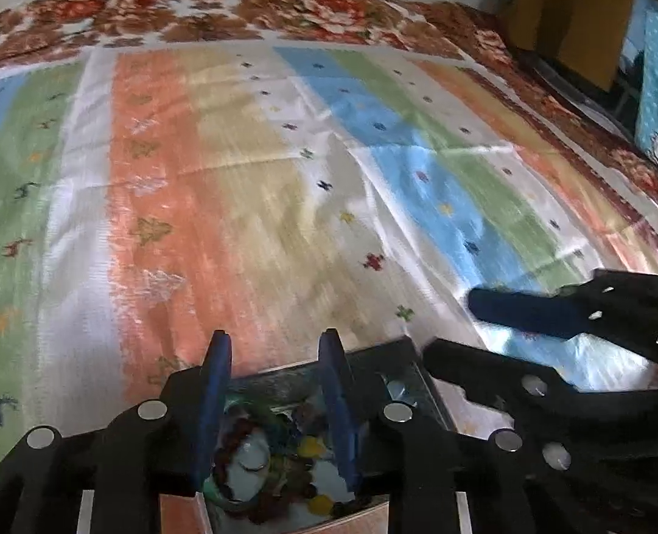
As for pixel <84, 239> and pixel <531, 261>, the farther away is pixel <531, 261>.
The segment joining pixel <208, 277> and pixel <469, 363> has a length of 0.235 m.
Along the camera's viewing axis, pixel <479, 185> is 0.488 m out.
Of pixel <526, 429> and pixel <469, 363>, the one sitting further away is pixel <469, 363>.
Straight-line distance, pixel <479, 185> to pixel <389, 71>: 0.379 m.
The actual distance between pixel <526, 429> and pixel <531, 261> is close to 0.378 m.
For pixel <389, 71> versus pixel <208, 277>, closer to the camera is pixel <208, 277>.
